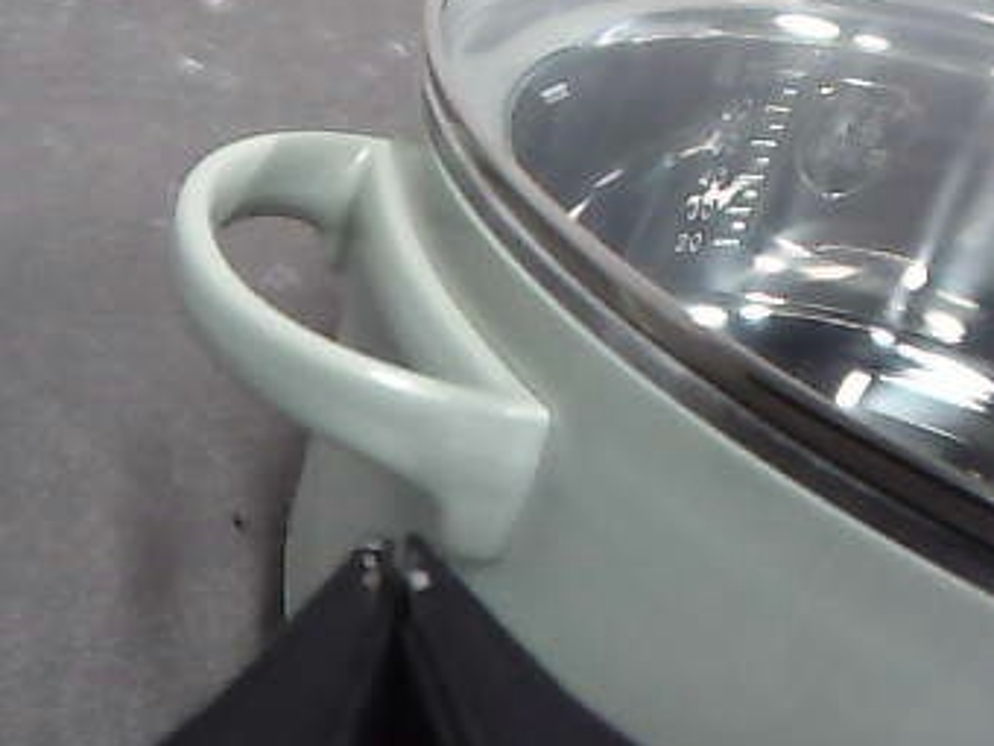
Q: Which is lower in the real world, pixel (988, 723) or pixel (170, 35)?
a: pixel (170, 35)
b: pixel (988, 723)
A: a: pixel (170, 35)
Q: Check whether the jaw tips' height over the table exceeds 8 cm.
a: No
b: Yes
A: b: Yes
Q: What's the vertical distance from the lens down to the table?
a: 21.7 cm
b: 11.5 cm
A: a: 21.7 cm
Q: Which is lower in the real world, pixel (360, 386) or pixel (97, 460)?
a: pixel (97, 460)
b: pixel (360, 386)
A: a: pixel (97, 460)
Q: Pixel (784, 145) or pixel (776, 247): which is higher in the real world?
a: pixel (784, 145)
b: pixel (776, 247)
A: a: pixel (784, 145)
